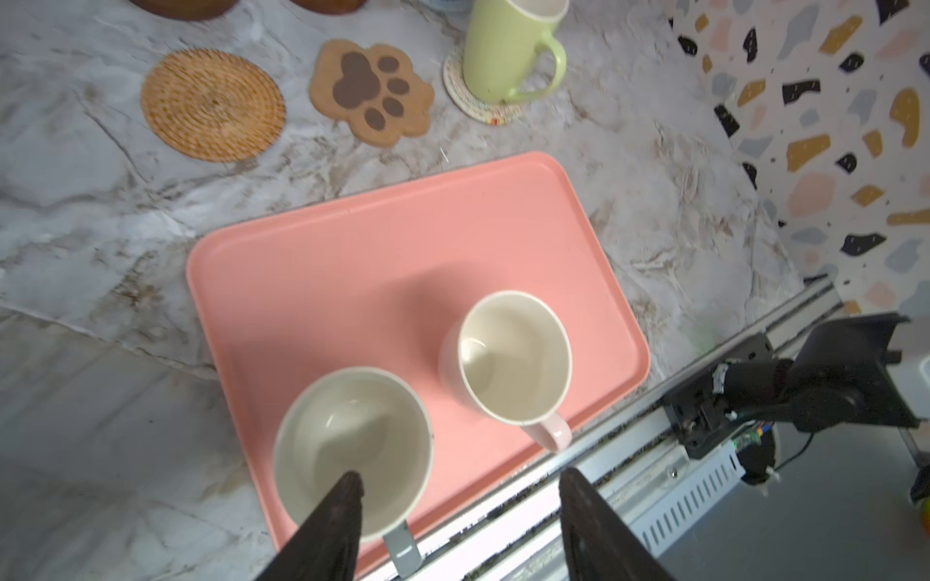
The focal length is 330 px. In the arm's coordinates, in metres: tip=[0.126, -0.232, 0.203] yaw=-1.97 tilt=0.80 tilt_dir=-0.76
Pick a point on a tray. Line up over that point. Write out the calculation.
Tray: pixel (340, 283)
Going straight down, the gripper lands at: (384, 431)
Offset right in the picture ≈ -0.042 m
Offset up in the picture ≈ 0.116 m
Picture right, in the arm's axes = (cos(yaw), sin(yaw)) = (cos(-1.97), sin(-1.97)) = (-0.389, -0.921)
Picture up, in the arm's axes = (-sin(yaw), cos(yaw)) = (0.921, -0.389)
Move = offset right × picture right + offset up × picture up = -0.042 × (-0.389, -0.921) + 0.116 × (0.921, -0.389) = (0.123, -0.006) m
New position = tip + move = (0.126, -0.232) + (0.123, -0.006) = (0.249, -0.238) m
Length of the move = √(0.123² + (-0.006)²) = 0.123 m
Already lined up (within 0.02 m)? 0.123 ≥ 0.02, so no
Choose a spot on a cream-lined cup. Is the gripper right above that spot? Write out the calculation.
Cream-lined cup: pixel (505, 356)
Going straight down, the gripper lands at: (384, 431)
Offset right in the picture ≈ 0.103 m
Offset up in the picture ≈ 0.057 m
Picture right, in the arm's axes = (cos(yaw), sin(yaw)) = (cos(-1.97), sin(-1.97)) = (-0.389, -0.921)
Picture up, in the arm's axes = (-sin(yaw), cos(yaw)) = (0.921, -0.389)
Move = offset right × picture right + offset up × picture up = 0.103 × (-0.389, -0.921) + 0.057 × (0.921, -0.389) = (0.012, -0.117) m
New position = tip + move = (0.126, -0.232) + (0.012, -0.117) = (0.138, -0.349) m
Length of the move = √(0.012² + (-0.117)²) = 0.118 m
Lined up (within 0.02 m)? 0.118 ≥ 0.02, so no
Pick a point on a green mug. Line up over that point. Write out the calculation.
Green mug: pixel (511, 27)
Going straight down, the gripper lands at: (384, 431)
Offset right in the picture ≈ 0.085 m
Offset up in the picture ≈ 0.321 m
Picture right, in the arm's axes = (cos(yaw), sin(yaw)) = (cos(-1.97), sin(-1.97)) = (-0.389, -0.921)
Picture up, in the arm's axes = (-sin(yaw), cos(yaw)) = (0.921, -0.389)
Move = offset right × picture right + offset up × picture up = 0.085 × (-0.389, -0.921) + 0.321 × (0.921, -0.389) = (0.263, -0.203) m
New position = tip + move = (0.126, -0.232) + (0.263, -0.203) = (0.389, -0.435) m
Length of the move = √(0.263² + (-0.203)²) = 0.332 m
Already lined up (within 0.02 m)? 0.332 ≥ 0.02, so no
